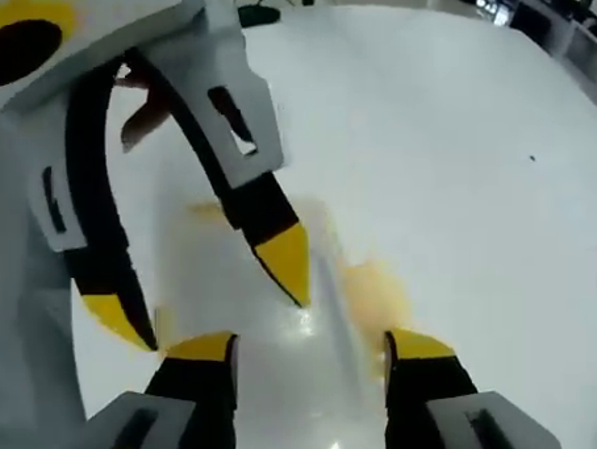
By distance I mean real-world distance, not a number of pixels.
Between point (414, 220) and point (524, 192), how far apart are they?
6.87 inches

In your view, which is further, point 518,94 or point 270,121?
point 518,94

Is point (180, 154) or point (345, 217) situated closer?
point (345, 217)

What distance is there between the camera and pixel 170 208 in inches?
9.92

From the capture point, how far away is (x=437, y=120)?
309mm

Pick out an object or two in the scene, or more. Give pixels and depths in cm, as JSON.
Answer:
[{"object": "container", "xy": [304, 403], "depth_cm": 18.2}, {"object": "yellow latch", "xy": [376, 289], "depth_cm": 22.0}]

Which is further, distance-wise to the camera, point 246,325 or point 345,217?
point 345,217

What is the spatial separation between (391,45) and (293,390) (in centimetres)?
51.6

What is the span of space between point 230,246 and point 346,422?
0.574 feet

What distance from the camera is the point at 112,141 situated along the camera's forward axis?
0.295 m

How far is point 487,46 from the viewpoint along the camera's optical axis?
17.55 inches

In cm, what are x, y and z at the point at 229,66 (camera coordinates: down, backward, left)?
(-5.1, -7.8, 2.3)

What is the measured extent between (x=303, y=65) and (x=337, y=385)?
392 mm

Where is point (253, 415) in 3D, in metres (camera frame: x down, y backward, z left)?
(0.148, -0.177, 0.036)

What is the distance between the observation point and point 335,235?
0.241 meters

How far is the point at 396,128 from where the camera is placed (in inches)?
11.79

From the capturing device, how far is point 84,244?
85 mm

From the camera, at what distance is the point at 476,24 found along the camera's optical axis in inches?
20.32
